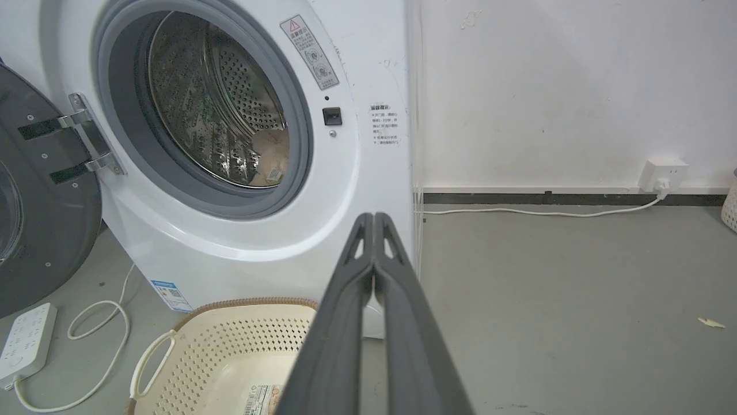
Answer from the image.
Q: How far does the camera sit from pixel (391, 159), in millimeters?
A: The camera is 344 millimeters from pixel (391, 159).
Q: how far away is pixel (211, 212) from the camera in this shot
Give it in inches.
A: Roughly 19.5 inches from the viewpoint.
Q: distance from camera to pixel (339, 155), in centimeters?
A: Estimated at 37.7 centimeters.
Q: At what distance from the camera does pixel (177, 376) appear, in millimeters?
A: 488 millimeters or so.
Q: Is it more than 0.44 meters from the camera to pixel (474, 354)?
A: yes
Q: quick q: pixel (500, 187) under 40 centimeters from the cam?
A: no
